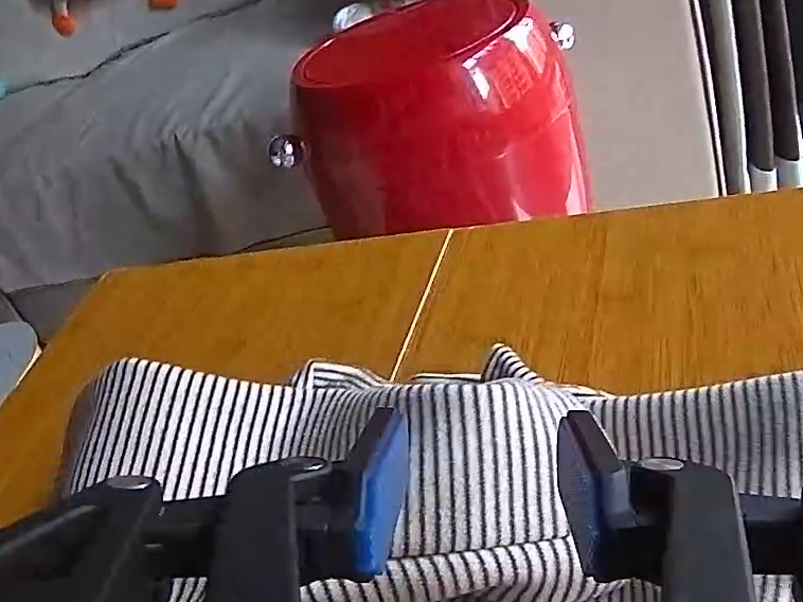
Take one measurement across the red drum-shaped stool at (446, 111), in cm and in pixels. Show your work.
Real span ≈ 24.8 cm
Opposite edges: (295, 129), (573, 96)
Apparent span = √((573 − 295)² + (129 − 96)²) = 280 px
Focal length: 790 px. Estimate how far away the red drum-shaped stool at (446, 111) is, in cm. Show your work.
Depth = focal length × real span ÷ apparent span = 790 × 24.8 ÷ 280 = 70.0 cm
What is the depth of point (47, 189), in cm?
118.5
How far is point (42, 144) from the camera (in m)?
1.24
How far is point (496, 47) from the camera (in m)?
0.65
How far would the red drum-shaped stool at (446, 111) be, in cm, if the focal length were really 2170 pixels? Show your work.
Depth = focal length × real span ÷ apparent span = 2170 × 24.8 ÷ 280 = 192.2 cm
